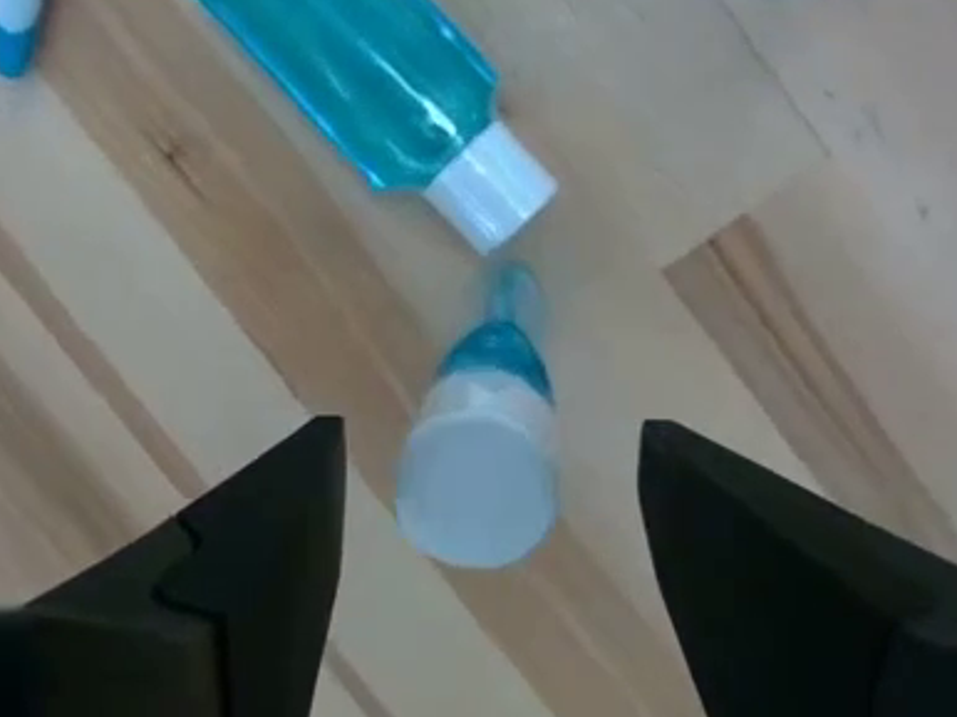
### Let me know whether the white cap @ [492, 189] exceeds 1.2 cm in width.
Yes

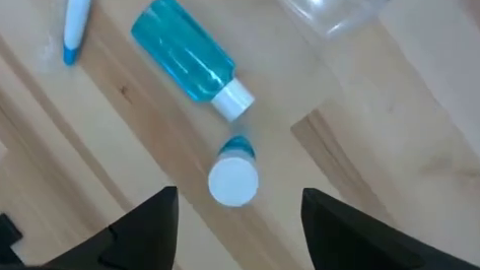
### Let me know whether the blue bottle @ [169, 35] exceeds 5.8 cm in width.
No

